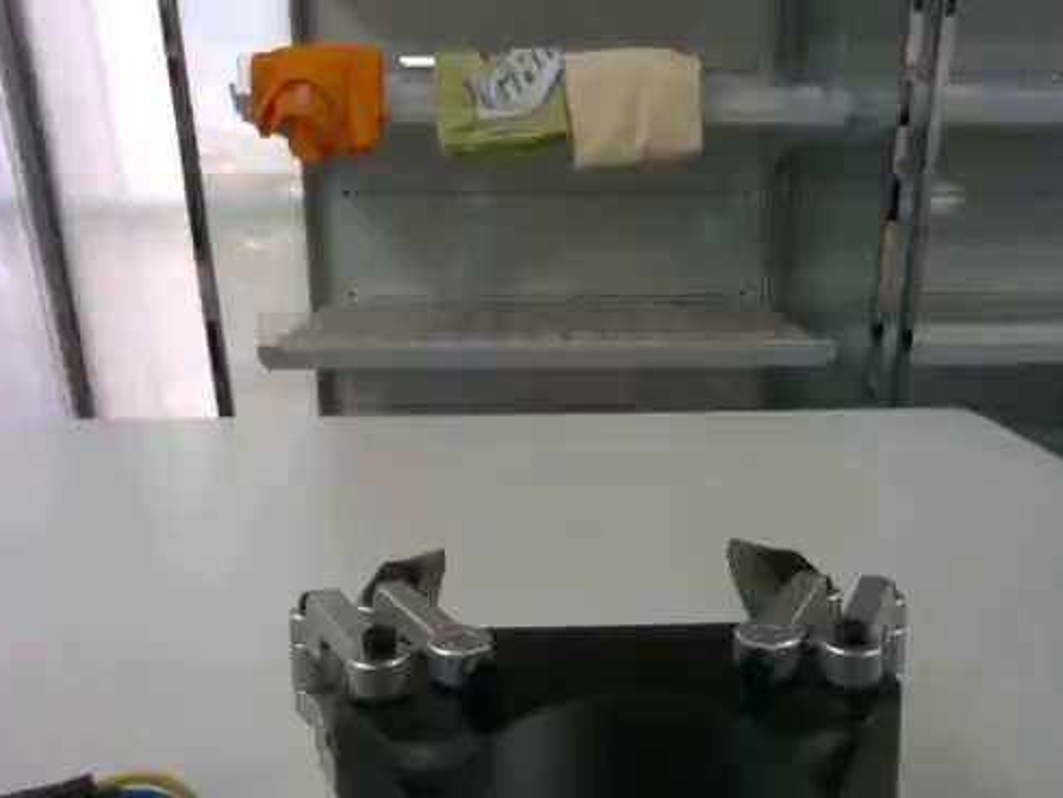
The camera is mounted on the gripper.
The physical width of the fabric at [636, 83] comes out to 7.3 in.
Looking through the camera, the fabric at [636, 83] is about 39.9 in away.
